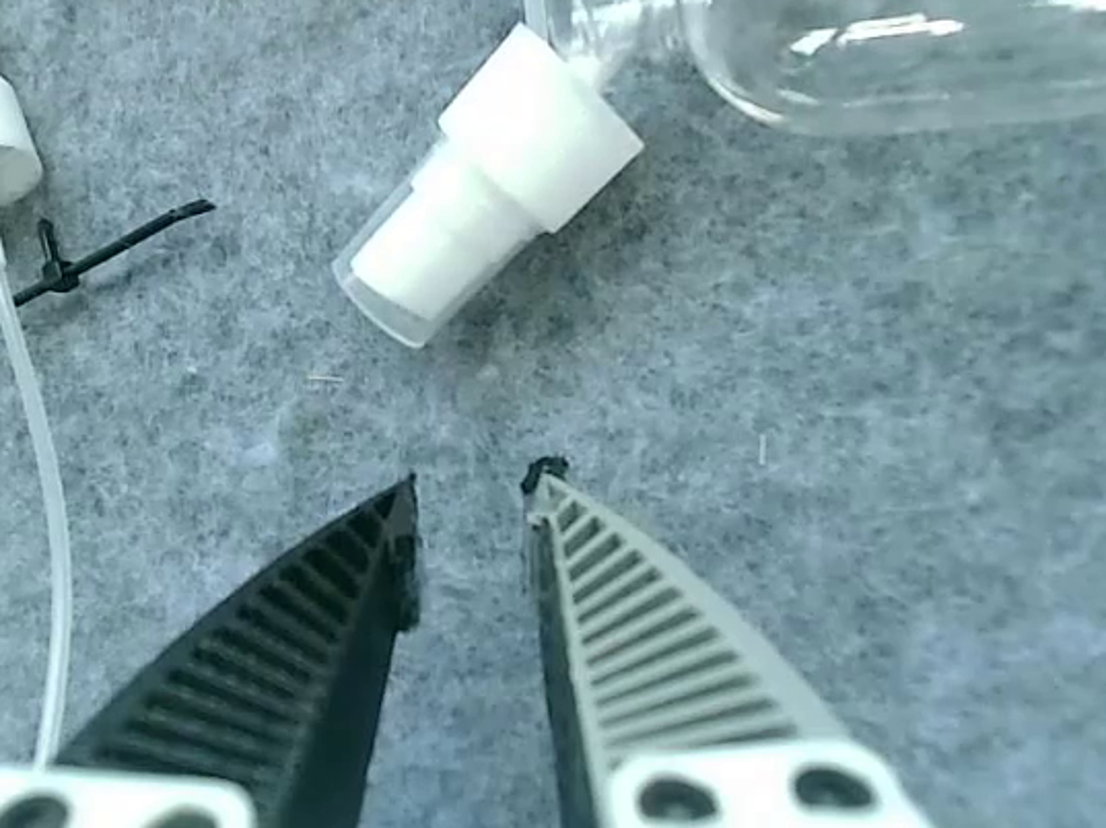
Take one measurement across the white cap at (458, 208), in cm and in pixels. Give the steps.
True size ≈ 4.1 cm
Endpoints: (360, 307), (585, 83)
Apparent size = √((585 - 360)² + (307 - 83)²) = 317 px
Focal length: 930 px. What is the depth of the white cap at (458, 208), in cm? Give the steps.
Depth = focal length · true size / apparent size = 930 · 4.1 / 317 = 12.0 cm
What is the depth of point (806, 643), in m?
0.123
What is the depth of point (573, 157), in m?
0.116
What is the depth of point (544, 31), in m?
0.132
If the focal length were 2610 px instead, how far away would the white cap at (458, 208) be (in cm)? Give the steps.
Depth = focal length · true size / apparent size = 2610 · 4.1 / 317 = 33.8 cm
